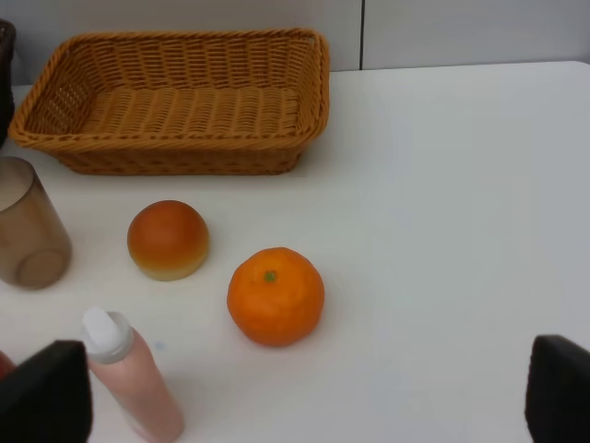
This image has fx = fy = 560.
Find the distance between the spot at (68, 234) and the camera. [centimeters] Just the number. 51.8
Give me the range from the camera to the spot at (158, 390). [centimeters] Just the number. 34.5
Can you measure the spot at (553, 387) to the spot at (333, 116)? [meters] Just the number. 0.540
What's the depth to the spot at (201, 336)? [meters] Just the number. 0.440
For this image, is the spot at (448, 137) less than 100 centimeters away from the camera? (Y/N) Y
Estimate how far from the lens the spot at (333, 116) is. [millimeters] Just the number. 622
